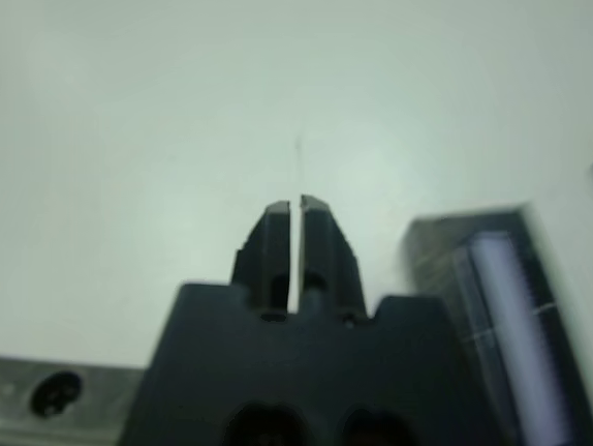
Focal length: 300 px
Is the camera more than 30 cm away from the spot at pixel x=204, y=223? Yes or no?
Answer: No
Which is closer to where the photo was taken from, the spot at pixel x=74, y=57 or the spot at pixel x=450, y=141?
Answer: spot at pixel x=450, y=141
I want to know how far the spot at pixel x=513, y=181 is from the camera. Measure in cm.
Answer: 16.3
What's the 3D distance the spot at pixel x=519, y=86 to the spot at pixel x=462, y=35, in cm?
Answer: 5.0
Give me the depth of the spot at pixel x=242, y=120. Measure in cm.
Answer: 21.5
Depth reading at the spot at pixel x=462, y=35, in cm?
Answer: 19.8
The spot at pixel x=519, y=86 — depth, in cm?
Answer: 18.0
